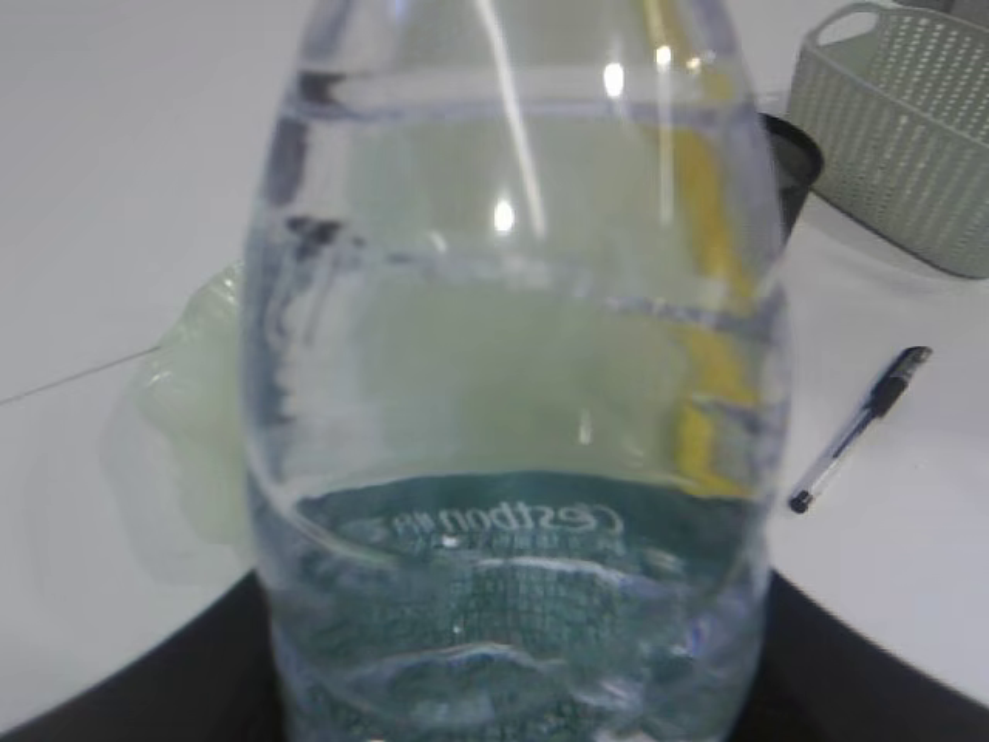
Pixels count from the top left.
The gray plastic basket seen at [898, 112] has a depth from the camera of 0.467 metres.
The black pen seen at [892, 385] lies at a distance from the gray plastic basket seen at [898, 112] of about 0.174 metres.
